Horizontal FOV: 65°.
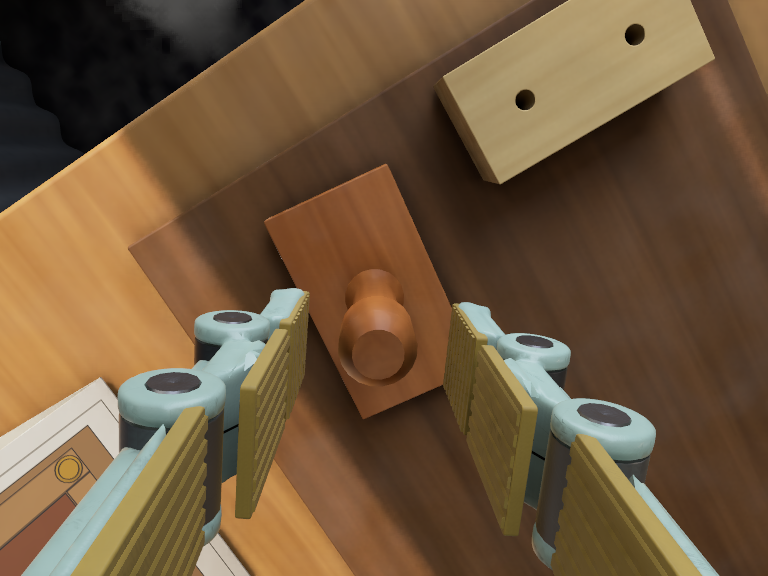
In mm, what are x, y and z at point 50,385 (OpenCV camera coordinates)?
(-174, 51, 315)

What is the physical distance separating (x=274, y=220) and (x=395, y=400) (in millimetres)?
105

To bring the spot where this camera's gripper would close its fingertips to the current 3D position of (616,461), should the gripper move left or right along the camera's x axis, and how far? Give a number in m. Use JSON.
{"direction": "right", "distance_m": 0.048}

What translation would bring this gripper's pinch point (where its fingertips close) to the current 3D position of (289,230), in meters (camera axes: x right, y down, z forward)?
(-0.042, -0.051, 0.079)

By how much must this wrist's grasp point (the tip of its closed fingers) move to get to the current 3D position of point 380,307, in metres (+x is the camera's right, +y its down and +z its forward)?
(0.000, -0.017, 0.015)

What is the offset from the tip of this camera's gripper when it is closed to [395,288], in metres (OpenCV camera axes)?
(0.007, -0.024, 0.082)

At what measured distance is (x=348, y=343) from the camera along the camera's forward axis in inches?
8.15

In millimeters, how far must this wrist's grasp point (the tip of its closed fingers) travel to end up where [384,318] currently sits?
16

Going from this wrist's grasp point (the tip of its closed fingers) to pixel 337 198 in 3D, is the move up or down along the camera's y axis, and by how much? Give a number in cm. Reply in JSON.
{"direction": "up", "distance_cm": 6.5}

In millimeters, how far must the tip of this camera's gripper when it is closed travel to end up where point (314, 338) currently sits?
110

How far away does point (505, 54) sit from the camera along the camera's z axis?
0.796ft

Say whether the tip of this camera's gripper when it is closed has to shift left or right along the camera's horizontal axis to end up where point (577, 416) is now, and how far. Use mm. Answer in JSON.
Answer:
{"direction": "right", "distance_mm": 42}

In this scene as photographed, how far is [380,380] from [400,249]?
88 mm

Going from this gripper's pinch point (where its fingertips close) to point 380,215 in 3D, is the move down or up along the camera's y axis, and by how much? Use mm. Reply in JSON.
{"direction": "up", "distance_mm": 57}

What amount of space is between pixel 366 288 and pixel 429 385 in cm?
6.5

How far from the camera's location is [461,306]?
0.213m

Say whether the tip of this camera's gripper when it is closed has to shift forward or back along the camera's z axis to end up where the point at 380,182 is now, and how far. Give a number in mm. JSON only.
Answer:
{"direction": "forward", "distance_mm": 75}

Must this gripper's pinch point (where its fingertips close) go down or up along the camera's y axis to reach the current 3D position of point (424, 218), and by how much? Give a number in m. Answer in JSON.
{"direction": "up", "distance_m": 0.058}

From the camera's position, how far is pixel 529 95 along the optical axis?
25.2 cm

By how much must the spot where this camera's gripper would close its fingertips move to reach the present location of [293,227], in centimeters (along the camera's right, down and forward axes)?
(-4.0, -5.2, 7.9)
